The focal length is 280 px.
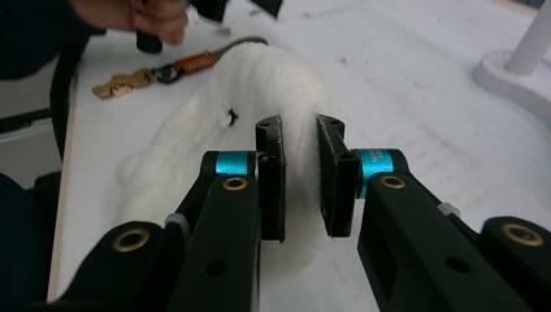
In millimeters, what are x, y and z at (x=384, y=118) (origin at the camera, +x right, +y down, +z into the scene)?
(88, -29, 227)

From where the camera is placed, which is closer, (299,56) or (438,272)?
(438,272)

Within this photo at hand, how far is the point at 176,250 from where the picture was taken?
0.208 ft

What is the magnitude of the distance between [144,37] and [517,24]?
0.410 m

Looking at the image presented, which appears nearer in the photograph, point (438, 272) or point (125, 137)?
point (438, 272)

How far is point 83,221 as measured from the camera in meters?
0.181

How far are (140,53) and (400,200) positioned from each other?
1.131 ft

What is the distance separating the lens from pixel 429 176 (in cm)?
18.7

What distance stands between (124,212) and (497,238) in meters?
0.185

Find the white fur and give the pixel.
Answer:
(260, 91)

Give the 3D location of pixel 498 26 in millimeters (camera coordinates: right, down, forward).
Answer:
(254, -147, 319)

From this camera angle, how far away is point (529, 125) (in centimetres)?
21.2

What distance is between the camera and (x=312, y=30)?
1.109 ft

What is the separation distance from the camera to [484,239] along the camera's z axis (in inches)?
2.40

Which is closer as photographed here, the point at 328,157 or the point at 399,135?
the point at 328,157

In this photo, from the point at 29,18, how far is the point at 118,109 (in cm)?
11.6

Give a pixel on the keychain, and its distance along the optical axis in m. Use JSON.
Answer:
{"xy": [156, 70], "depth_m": 0.284}

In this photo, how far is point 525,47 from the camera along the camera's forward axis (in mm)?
226

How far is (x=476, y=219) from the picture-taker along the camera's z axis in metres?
0.165
